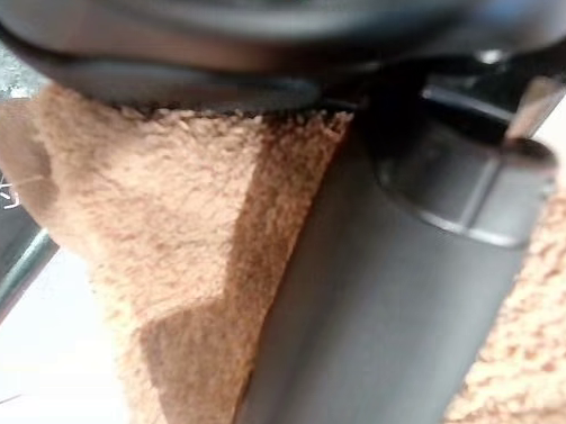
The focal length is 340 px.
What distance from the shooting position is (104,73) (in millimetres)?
64

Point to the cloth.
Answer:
(177, 278)

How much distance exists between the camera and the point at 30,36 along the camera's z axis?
58 mm

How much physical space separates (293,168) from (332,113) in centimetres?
1.4

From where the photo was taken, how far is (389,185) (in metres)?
0.054

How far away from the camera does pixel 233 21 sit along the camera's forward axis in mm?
46

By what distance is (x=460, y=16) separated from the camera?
46 mm

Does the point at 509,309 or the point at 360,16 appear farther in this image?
the point at 509,309

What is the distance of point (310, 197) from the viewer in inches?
2.72

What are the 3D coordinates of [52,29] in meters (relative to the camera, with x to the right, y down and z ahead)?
(-0.037, -0.029, 0.054)

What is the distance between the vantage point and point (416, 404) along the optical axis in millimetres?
64

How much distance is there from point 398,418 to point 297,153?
59mm

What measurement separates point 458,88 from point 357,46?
1.8 centimetres

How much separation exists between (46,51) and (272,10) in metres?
0.045

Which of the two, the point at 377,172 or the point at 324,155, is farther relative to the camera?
the point at 324,155

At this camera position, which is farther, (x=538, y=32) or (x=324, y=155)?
(x=324, y=155)

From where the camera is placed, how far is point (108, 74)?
0.064 meters

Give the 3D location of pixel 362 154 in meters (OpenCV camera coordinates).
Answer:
(0.013, -0.010, 0.057)
